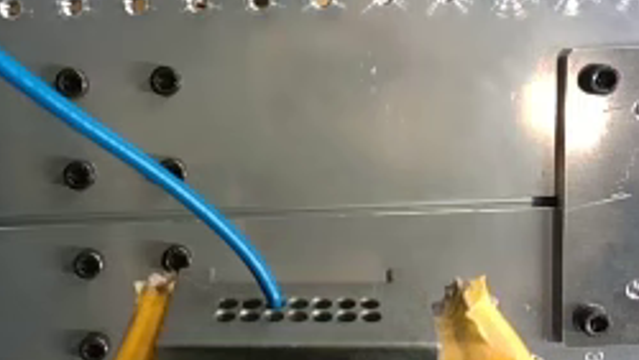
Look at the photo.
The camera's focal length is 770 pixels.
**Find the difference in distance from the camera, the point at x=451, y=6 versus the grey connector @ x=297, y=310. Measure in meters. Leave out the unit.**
0.138

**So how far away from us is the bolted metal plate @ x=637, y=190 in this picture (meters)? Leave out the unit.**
0.257

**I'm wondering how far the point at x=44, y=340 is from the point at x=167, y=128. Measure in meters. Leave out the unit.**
0.086

